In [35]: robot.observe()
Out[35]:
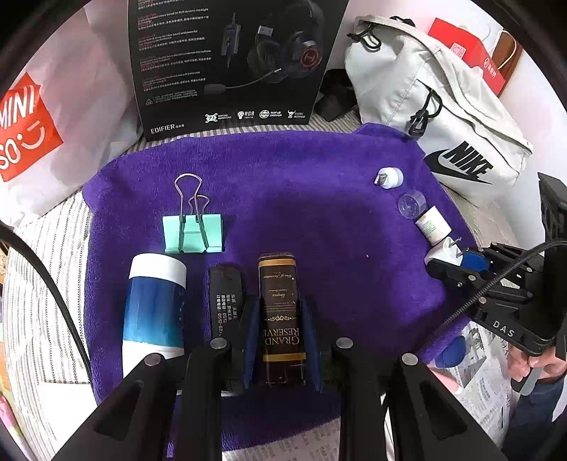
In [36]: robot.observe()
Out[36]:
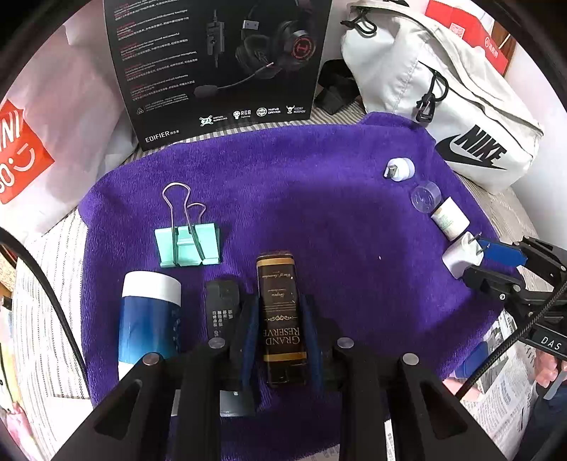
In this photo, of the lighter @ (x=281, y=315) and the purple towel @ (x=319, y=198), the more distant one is the purple towel.
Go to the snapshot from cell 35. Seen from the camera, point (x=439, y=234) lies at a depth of 16.9 centimetres.
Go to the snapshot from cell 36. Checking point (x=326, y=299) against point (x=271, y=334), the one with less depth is point (x=271, y=334).
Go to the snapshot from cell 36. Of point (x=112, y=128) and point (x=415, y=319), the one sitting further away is point (x=112, y=128).
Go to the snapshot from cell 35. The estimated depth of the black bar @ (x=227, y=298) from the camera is 12.3 centimetres.
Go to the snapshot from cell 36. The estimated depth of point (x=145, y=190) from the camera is 14.4 centimetres.
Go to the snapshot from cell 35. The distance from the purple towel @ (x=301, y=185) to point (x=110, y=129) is 20.6 centimetres.
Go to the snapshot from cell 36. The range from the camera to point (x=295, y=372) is 10.1 centimetres.
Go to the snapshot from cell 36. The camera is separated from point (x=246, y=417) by 9.2 centimetres.
